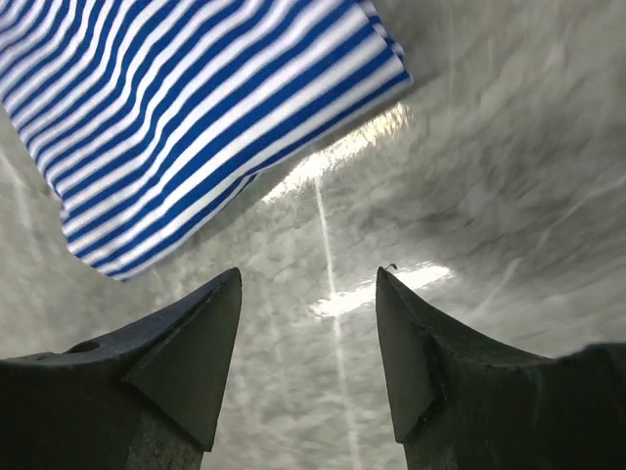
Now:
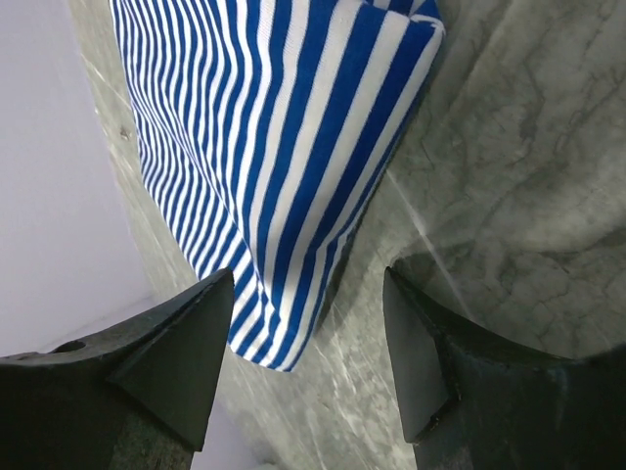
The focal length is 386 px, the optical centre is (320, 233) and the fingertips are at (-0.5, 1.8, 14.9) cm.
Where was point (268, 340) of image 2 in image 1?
[127, 245]
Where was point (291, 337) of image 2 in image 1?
[165, 245]
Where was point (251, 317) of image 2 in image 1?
[116, 220]
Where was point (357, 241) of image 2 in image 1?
[257, 182]
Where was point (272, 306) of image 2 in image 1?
[164, 214]
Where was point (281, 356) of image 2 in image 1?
[135, 264]
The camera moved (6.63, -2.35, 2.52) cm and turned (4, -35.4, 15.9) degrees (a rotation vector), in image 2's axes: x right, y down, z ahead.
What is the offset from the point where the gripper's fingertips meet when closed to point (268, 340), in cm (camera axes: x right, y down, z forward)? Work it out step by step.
Same point in image 1: (127, 245)
Lens distortion: small
With the camera's turn undone = (127, 245) rotated by (-4, 35.4, -15.9) degrees = (390, 286)
Shift in x = 390 − 268 = 122 px
Pixels from centre = 390 − 320 = 70 px
Depth = (focal length × move right − pixels from centre × move ahead) ÷ shift = (386 × 6.63 − 70 × 2.52) ÷ 122 = (2559.18 − 176.4) ÷ 122 = 2382.78 ÷ 122 = 19.5 cm
Right of the camera = (x − centre x) × depth ÷ focal length = (268 − 320) × 19.5 ÷ 386 = -2.6 cm
Down from the camera = (y − centre y) × depth ÷ focal length = (340 − 233) × 19.5 ÷ 386 = 5.4 cm
From the fingertips = (right, down, depth) − fingertips = (-2.6, 5.4, 19.5) − (-0.5, 1.8, 14.9) = (-2.1, 3.6, 4.6) cm
Would the fingertips close on that exact spot? no
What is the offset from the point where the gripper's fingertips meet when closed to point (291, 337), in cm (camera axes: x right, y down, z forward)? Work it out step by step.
Same point in image 1: (165, 245)
Lens distortion: small
With the camera's turn undone = (165, 245) rotated by (-4, 35.4, -15.9) degrees = (423, 279)
Shift in x = 423 − 291 = 132 px
Pixels from centre = 423 − 320 = 103 px
Depth = (focal length × move right − pixels from centre × move ahead) ÷ shift = (386 × 6.63 − 103 × 2.52) ÷ 132 = (2559.18 − 259.56) ÷ 132 = 2299.62 ÷ 132 = 17.4 cm
Right of the camera = (x − centre x) × depth ÷ focal length = (291 − 320) × 17.4 ÷ 386 = -1.3 cm
Down from the camera = (y − centre y) × depth ÷ focal length = (337 − 233) × 17.4 ÷ 386 = 4.7 cm
From the fingertips = (right, down, depth) − fingertips = (-1.3, 4.7, 17.4) − (-0.5, 1.8, 14.9) = (-0.8, 2.9, 2.5) cm
Would the fingertips close on that exact spot? no
